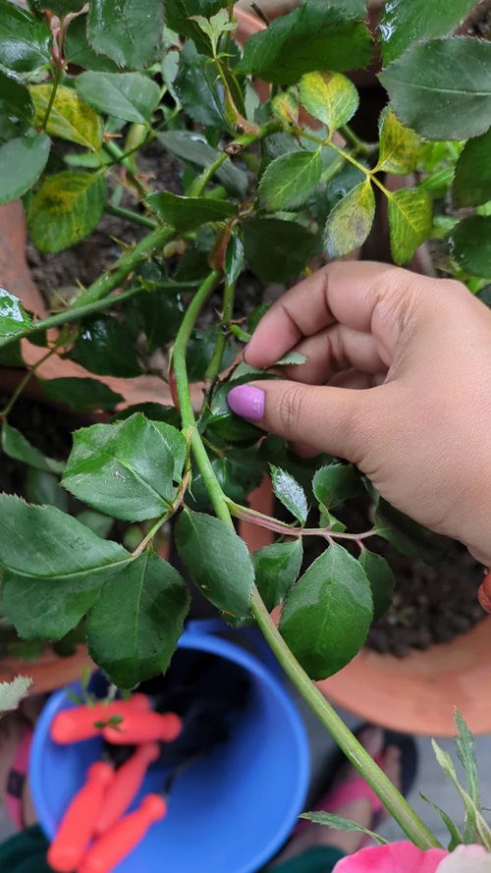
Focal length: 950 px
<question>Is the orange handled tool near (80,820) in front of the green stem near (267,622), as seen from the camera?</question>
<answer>no</answer>
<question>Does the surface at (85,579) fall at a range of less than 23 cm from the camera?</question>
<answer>no</answer>
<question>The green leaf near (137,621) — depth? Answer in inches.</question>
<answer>14.9 in</answer>
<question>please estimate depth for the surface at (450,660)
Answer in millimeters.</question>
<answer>671 mm</answer>
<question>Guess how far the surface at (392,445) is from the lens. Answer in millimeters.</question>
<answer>428 mm</answer>
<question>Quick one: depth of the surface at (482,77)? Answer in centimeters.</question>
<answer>35.9 cm</answer>
